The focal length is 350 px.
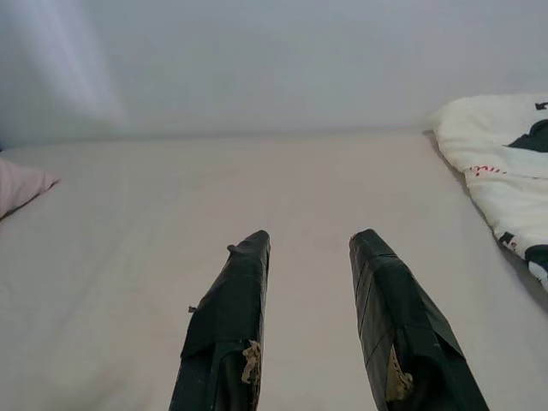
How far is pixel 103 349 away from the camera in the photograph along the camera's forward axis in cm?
45.9

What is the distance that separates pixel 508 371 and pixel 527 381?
0.018 m

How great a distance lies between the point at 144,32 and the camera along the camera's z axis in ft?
2.699

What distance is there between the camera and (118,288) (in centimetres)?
53.8

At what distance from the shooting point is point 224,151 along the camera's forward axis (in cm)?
85.8

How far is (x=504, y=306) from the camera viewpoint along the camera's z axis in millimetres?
439

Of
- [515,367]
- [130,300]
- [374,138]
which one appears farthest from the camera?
[374,138]

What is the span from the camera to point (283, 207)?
65.9cm

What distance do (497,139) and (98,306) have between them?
747 mm

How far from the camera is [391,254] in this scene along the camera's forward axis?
0.087m

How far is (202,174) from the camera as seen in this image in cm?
79.4

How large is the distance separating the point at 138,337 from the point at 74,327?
4.05 inches

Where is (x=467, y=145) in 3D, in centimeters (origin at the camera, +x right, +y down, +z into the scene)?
(37.2, -10.8, 67.0)

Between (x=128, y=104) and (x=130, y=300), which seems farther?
(x=128, y=104)

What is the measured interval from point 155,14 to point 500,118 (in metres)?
0.776

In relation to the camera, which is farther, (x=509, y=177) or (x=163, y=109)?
(x=163, y=109)

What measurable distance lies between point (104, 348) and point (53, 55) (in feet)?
2.591

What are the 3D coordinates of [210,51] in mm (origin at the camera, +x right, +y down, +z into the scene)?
(-149, -350, 818)

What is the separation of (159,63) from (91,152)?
1.005ft

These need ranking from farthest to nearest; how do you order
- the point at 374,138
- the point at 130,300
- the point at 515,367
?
the point at 374,138 > the point at 130,300 > the point at 515,367

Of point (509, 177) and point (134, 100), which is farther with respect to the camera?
point (134, 100)

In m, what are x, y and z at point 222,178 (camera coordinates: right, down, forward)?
(-0.114, -0.050, 0.772)

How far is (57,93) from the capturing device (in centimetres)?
95.0
